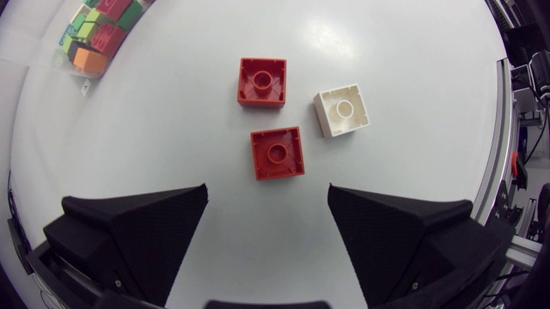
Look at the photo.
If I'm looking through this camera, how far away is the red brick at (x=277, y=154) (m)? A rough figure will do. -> Around 0.13 meters.
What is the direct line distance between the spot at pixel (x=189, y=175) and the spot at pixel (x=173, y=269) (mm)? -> Around 87 millimeters.
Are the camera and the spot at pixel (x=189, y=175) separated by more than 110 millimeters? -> Yes.
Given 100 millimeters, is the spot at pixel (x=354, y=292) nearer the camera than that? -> No.
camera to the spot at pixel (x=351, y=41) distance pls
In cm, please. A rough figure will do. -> Around 15 centimeters.
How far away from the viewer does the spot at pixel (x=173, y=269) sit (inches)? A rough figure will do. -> Around 3 inches.
